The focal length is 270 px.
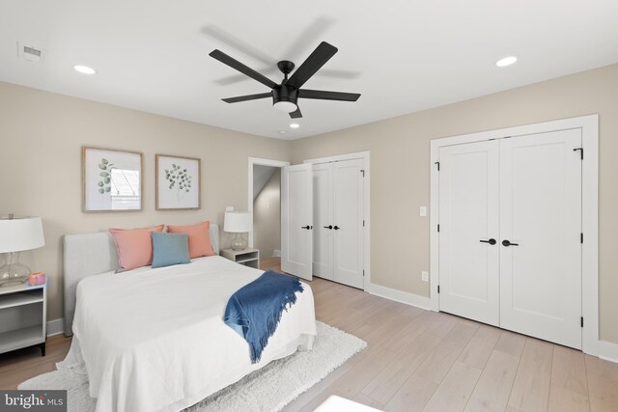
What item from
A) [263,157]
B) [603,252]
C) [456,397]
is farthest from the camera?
[263,157]

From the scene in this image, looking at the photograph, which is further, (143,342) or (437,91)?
(437,91)

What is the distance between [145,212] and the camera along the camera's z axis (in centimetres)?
341

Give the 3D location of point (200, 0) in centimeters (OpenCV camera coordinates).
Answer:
(-63, -119, 154)

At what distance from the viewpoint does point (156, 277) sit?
2674 millimetres

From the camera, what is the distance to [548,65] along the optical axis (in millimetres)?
2293

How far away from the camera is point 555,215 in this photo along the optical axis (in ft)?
8.35

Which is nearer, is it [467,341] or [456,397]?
[456,397]

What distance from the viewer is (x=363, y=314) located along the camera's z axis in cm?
326

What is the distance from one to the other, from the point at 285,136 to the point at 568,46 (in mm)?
3707

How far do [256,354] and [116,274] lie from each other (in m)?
1.86

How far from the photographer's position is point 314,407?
70.8 inches

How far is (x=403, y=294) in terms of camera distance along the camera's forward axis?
11.9 feet

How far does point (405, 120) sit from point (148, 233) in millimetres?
3528

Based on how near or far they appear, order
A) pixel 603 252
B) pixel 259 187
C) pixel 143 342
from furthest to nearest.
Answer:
1. pixel 259 187
2. pixel 603 252
3. pixel 143 342

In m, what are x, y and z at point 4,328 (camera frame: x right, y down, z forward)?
(-2.91, 1.17, 2.55)

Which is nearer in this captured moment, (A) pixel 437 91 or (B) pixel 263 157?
(A) pixel 437 91

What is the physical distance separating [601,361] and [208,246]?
4.12 meters

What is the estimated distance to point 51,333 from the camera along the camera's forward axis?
9.11 feet

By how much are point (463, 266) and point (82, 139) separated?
4.56m

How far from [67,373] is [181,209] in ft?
6.73

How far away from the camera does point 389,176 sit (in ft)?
12.3

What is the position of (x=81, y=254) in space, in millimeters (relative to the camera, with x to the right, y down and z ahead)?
(-2398, 509, 2814)
